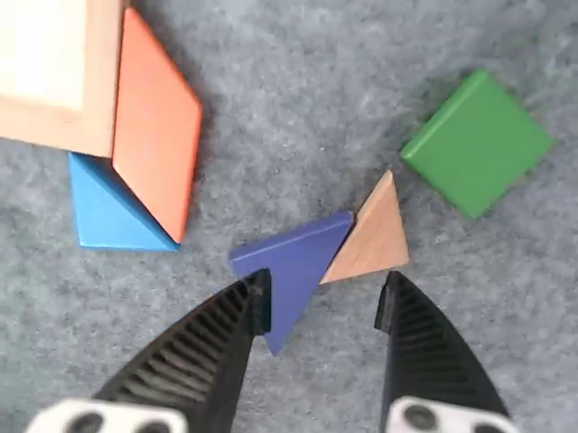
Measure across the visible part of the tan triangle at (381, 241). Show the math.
Real size ~ 2.3 cm
Edge pixels: (354, 226), (408, 256)
Size in the image = sqrt((408 - 354)**2 + (256 - 226)**2) = 62 px
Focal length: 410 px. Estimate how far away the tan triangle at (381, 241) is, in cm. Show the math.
Depth = focal length * real size / size in the image = 410 * 2.3 / 62 = 15.2 cm
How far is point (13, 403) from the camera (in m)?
0.19
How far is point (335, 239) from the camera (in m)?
0.15
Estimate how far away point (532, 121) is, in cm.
13.2
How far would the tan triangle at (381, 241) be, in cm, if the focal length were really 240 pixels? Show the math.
Depth = focal length * real size / size in the image = 240 * 2.3 / 62 = 8.9 cm
